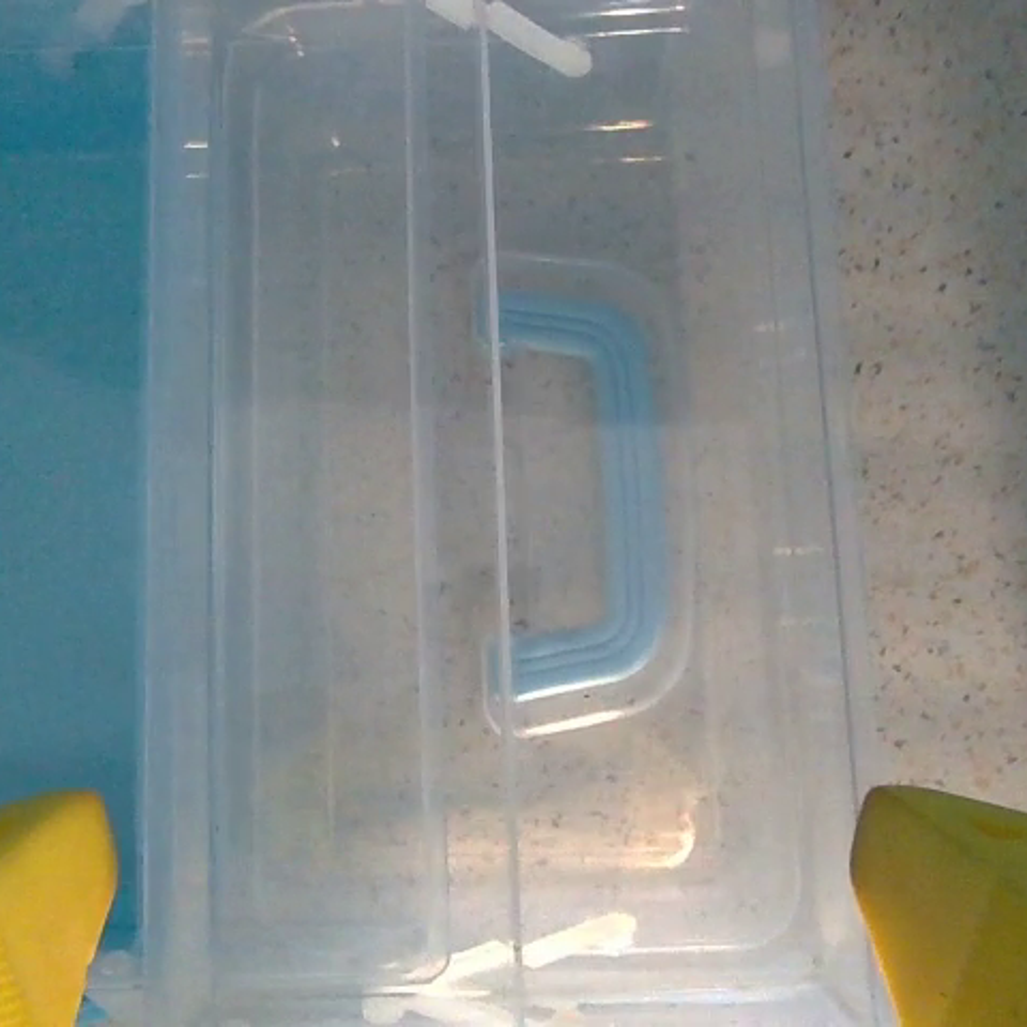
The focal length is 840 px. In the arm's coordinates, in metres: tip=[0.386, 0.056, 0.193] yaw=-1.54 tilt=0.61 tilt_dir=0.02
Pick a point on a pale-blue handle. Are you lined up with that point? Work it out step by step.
Pale-blue handle: at (634, 514)
Going straight down, the gripper lands at: (476, 711)
Gap right in the picture ≈ 0.054 m
Gap up in the picture ≈ 0.063 m
Picture right, in the arm's axes = (cos(yaw), sin(yaw)) = (cos(-1.54), sin(-1.54)) = (0.031, -1.000)
Picture up, in the arm's axes = (-sin(yaw), cos(yaw)) = (1.000, 0.031)
Move = gap right * picture right + gap up * picture up = 0.054 * (0.031, -1.000) + 0.063 * (1.000, 0.031) = (0.065, -0.052) m
New position = tip + move = (0.386, 0.056) + (0.065, -0.052) = (0.451, 0.004) m
Distance to move = sqrt(0.065^2 + (-0.052)^2) = 0.083 m
Lined up (within 0.02 m)? 0.083 >= 0.02, so no
